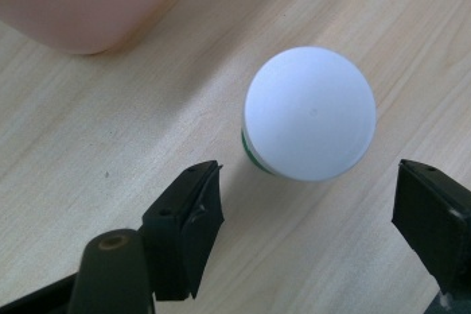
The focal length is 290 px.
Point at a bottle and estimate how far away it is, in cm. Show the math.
Pixel: (308, 113)
Endpoints: (242, 113), (376, 113)
Apparent size = 376 - 242 = 134 px
Actual size ≈ 4.0 cm
Depth = focal length · actual size / apparent size = 290 · 4.0 / 134 = 8.7 cm
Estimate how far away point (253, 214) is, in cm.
13.8
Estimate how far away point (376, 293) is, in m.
0.148
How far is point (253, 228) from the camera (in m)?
0.138
